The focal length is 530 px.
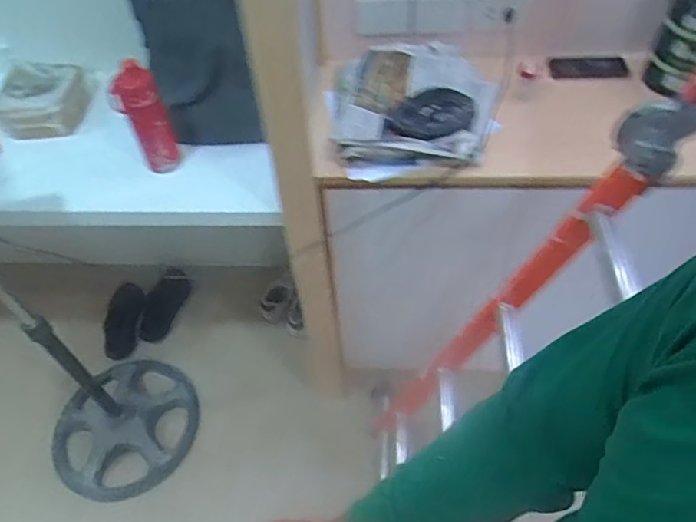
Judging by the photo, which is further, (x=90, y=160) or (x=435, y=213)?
(x=90, y=160)

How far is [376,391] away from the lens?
60.36 inches

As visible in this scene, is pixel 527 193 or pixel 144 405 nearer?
pixel 527 193

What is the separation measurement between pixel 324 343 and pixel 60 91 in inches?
32.57

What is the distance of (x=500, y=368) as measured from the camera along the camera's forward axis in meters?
1.460

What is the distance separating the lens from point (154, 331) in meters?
1.603

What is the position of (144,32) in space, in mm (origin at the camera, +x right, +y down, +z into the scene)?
(-400, -449, 1034)

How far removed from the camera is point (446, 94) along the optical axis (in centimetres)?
99.5

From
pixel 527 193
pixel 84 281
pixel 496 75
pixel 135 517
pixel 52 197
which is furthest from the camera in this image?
pixel 84 281

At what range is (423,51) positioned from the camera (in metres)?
1.031

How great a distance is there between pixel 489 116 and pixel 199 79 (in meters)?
0.589

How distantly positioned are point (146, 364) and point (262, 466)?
1.537 ft

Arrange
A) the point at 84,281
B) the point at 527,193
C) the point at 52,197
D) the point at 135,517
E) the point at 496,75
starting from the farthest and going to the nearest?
the point at 84,281
the point at 135,517
the point at 496,75
the point at 52,197
the point at 527,193

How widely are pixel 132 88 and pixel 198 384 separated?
2.986 feet

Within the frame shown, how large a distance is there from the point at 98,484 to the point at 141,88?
106.2cm

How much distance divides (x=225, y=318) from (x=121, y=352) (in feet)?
1.123

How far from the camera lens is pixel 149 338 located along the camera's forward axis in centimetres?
160.3

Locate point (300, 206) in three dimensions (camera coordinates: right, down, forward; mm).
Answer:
(-87, -101, 968)

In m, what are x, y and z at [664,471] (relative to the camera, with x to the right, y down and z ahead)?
(0.149, 0.099, 0.247)

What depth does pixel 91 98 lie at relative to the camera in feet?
3.860

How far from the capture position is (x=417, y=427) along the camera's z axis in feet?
4.358

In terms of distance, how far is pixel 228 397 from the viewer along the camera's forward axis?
5.030 ft

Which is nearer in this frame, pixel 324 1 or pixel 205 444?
pixel 324 1
